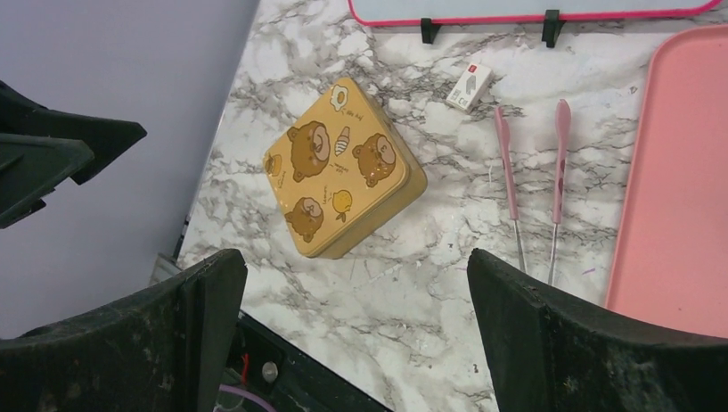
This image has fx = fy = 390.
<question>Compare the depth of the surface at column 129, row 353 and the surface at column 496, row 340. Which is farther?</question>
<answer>My answer is the surface at column 496, row 340.</answer>
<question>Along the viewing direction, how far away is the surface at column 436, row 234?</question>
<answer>The surface at column 436, row 234 sits about 46.7 centimetres away.</answer>
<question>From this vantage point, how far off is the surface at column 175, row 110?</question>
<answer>Around 73.2 centimetres.</answer>
